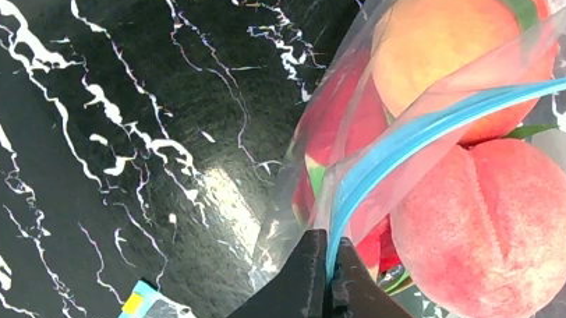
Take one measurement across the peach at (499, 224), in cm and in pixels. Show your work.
Actual size: about 7.2 cm
Edges: (430, 297), (557, 166)
Apparent size = sqrt((557 - 430)^2 + (297 - 166)^2) = 182 px
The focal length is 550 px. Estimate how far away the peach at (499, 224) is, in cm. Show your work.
Distance = focal length * actual size / apparent size = 550 * 7.2 / 182 = 21.8 cm
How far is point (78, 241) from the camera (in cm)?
35.6
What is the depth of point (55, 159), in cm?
34.5
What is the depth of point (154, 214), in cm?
35.4
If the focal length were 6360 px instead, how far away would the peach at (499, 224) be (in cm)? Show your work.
Distance = focal length * actual size / apparent size = 6360 * 7.2 / 182 = 251.6 cm
